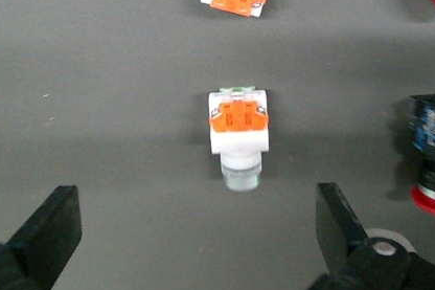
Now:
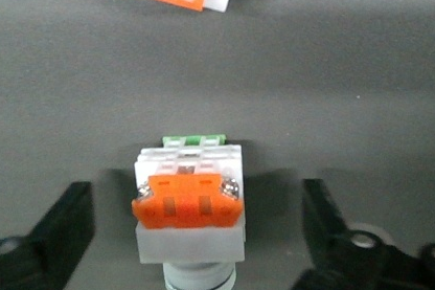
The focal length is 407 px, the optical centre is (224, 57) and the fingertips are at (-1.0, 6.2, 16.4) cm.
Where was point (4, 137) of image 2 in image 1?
[129, 87]
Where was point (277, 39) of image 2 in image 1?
[284, 32]
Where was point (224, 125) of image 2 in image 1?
[254, 80]
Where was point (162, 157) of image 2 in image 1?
[222, 96]
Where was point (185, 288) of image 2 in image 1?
[235, 168]
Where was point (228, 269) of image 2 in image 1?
[258, 157]
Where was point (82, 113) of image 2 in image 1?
[174, 73]
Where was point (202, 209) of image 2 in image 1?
[246, 121]
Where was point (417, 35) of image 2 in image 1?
[361, 29]
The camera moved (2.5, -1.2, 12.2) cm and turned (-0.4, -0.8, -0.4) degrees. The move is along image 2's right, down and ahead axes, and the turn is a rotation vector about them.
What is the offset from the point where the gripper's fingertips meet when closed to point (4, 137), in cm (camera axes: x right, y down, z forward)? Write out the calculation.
In image 1: (129, 87)
Lens distortion: small
With the camera's turn undone = (129, 87) rotated by (0.4, 0.8, 0.4) degrees = (135, 83)
Shift in x = 135 - 4 = 131 px
Pixels from centre = 135 - 224 = -89 px
Depth = (focal length * move right - pixels from centre * move ahead) / shift = (407 * 2.5 - (-89) * 12.2) / 131 = (1017.5 - (-1085.8)) / 131 = 2103.3 / 131 = 16.1 cm
Right of the camera = (x - centre x) * depth / focal length = (4 - 224) * 16.1 / 407 = -8.7 cm
Down from the camera = (y - centre y) * depth / focal length = (137 - 57) * 16.1 / 407 = 3.2 cm
From the fingertips = (right, down, depth) - fingertips = (-8.7, 3.2, 16.1) - (-1.0, 6.2, 16.4) = (-7.7, -3.0, -0.3) cm
Between the fingers? no
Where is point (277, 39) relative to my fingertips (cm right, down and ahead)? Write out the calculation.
In image 1: (284, 32)
Lens distortion: small, but the shift is too small to rely on once the turn is undone
Depth: about 14.7 cm
Right of the camera = (x - centre x) * depth / focal length = (277 - 224) * 14.7 / 407 = 1.9 cm
Down from the camera = (y - centre y) * depth / focal length = (39 - 57) * 14.7 / 407 = -0.7 cm
From the fingertips = (right, down, depth) - fingertips = (1.9, -0.7, 14.7) - (-1.0, 6.2, 16.4) = (2.9, -6.9, -1.7) cm
Between the fingers? no
